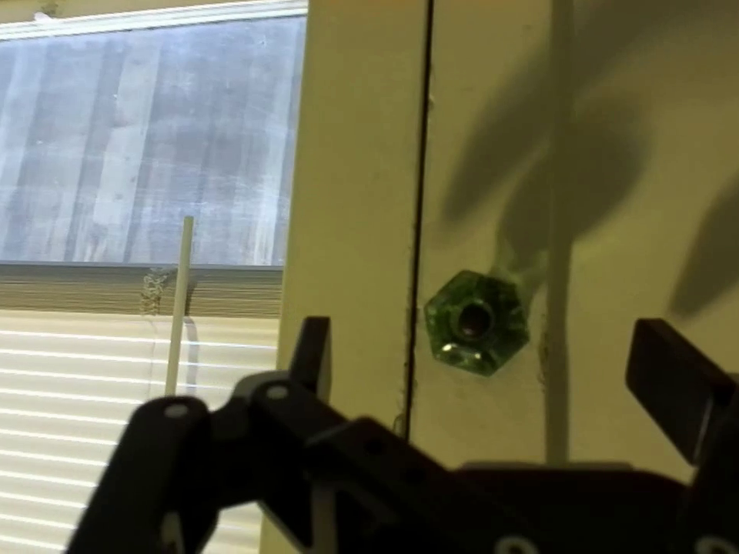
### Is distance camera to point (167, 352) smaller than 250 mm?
No

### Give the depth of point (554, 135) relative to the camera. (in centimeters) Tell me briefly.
From the viewpoint of this photo, point (554, 135) is 18.5 cm away.

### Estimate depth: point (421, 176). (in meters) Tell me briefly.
Point (421, 176) sits 0.192 m from the camera.

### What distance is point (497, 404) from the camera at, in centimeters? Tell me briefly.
From the lens, point (497, 404) is about 17.2 cm away.

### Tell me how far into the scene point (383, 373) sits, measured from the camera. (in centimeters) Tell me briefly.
Point (383, 373) is at a depth of 18.1 cm.

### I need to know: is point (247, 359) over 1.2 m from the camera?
No

